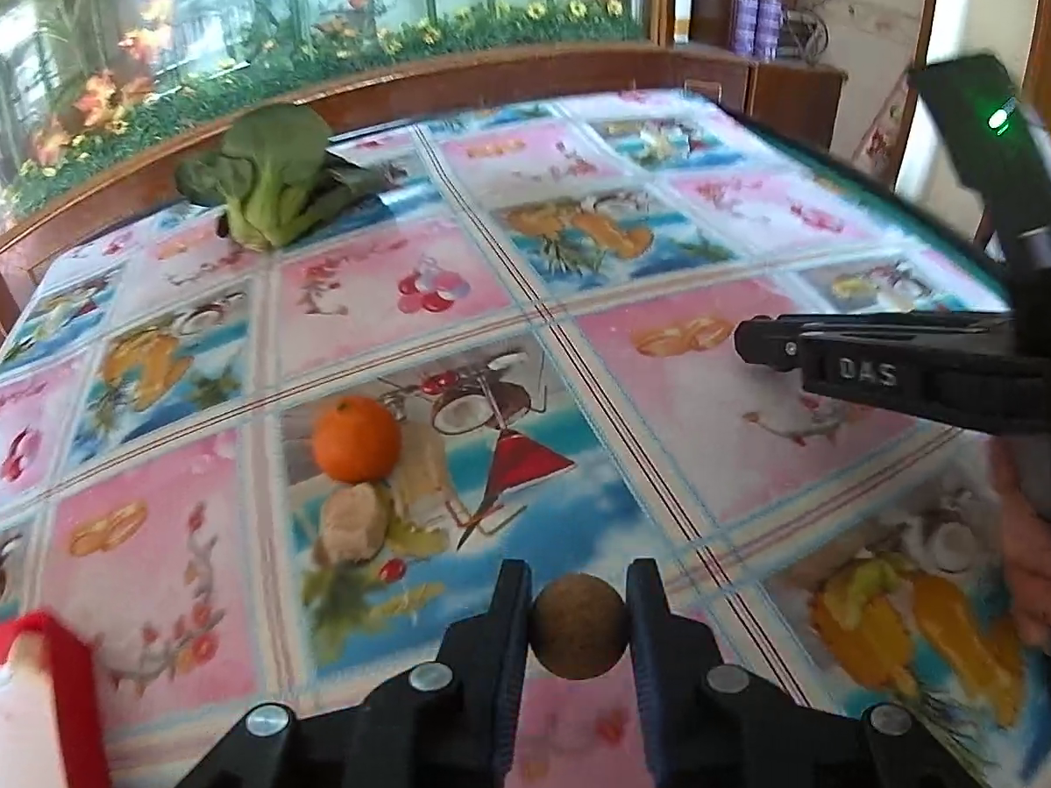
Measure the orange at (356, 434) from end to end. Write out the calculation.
True size ≈ 3.1 cm
Opposite edges: (356, 395), (356, 483)
Apparent size = 483 - 395 = 88 px
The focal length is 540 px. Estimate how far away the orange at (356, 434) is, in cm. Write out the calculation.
Distance = focal length · true size / apparent size = 540 · 3.1 / 88 = 19.0 cm
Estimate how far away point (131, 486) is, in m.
0.19
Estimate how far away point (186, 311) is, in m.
0.28
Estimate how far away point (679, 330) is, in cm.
25.4
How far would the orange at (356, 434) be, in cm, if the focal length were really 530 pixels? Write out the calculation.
Distance = focal length · true size / apparent size = 530 · 3.1 / 88 = 18.7 cm
